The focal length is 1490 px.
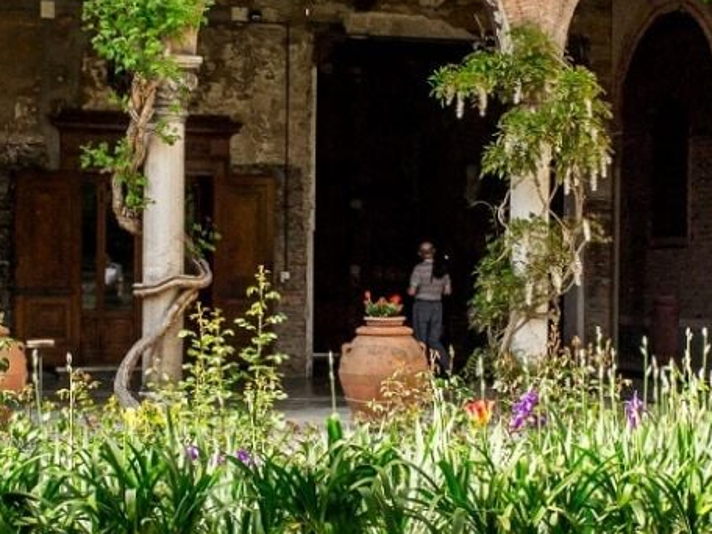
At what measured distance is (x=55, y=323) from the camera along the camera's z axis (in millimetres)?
15772

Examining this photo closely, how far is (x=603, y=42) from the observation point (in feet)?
58.5

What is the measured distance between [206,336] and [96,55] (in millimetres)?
9627

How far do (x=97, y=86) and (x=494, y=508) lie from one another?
1202 cm

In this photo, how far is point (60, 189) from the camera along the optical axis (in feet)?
51.6

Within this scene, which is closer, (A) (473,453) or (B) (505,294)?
(A) (473,453)

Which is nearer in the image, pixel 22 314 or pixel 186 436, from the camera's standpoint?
pixel 186 436

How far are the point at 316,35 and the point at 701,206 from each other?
4.96 metres

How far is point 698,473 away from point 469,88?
717cm

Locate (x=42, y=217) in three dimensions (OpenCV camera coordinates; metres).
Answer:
(-3.31, -0.52, 15.67)

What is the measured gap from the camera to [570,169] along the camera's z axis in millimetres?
12019

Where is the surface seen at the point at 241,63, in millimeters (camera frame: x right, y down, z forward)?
(-1274, -2257, 16517)

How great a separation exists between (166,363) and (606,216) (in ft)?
25.6

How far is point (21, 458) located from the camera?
199 inches

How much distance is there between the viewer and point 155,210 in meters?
11.8

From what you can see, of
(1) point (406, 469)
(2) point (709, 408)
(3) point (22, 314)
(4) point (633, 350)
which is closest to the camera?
(1) point (406, 469)

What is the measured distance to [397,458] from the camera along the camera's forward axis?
5072 mm

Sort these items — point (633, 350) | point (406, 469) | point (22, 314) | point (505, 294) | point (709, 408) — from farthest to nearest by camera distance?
point (633, 350) > point (22, 314) > point (505, 294) > point (709, 408) > point (406, 469)

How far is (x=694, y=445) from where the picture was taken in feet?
18.0

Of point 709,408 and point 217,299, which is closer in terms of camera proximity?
point 709,408

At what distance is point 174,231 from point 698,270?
805 cm

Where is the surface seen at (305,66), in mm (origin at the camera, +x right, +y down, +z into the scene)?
(-572, -2252, 16754)

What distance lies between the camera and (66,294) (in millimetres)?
15866
